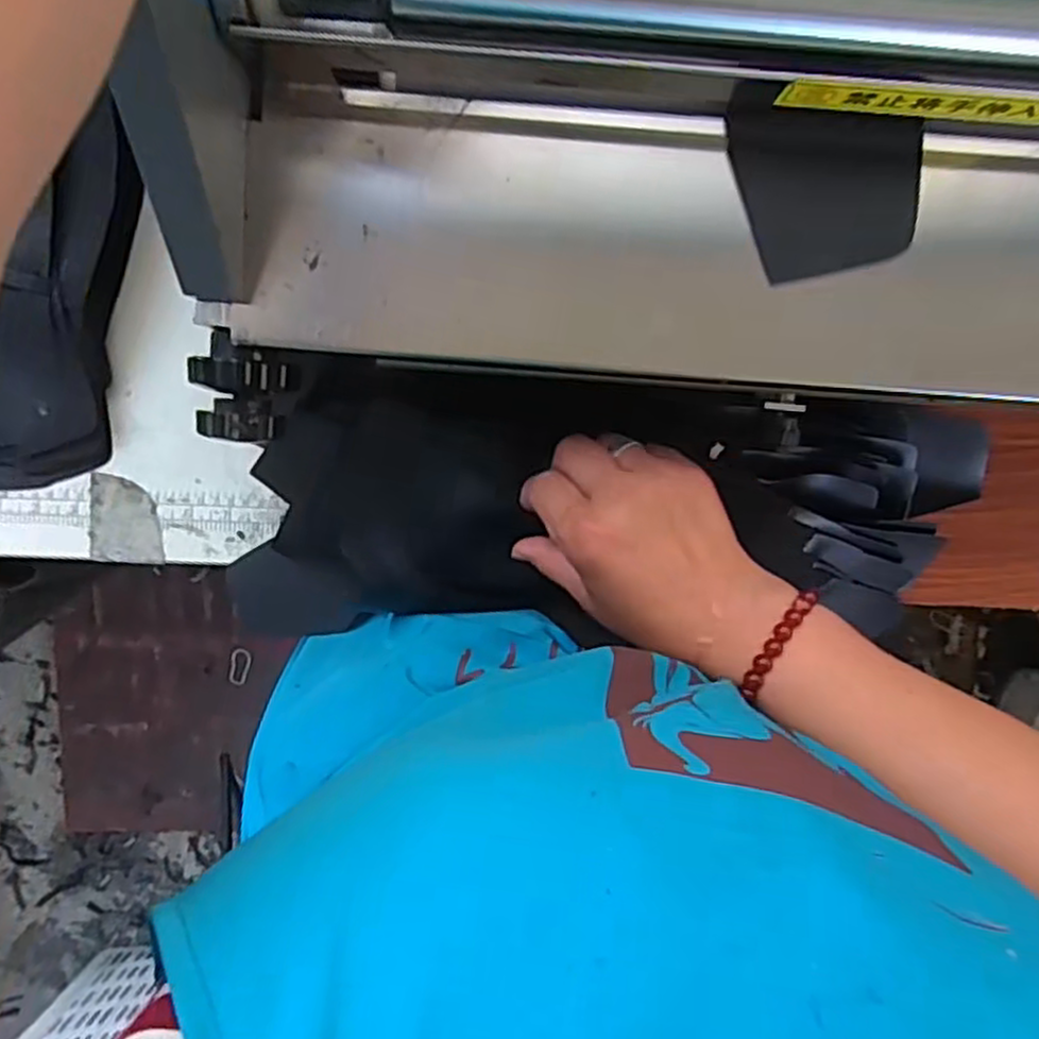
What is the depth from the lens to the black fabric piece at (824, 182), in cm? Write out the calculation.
Edges: (785, 82), (785, 283)
Actual size across the line of sight ≈ 7.9 cm
Size in the image = 283 − 82 = 201 px
Focal length ≈ 780 px
Distance = focal length × actual size / size in the image = 780 × 7.9 / 201 = 30.7 cm
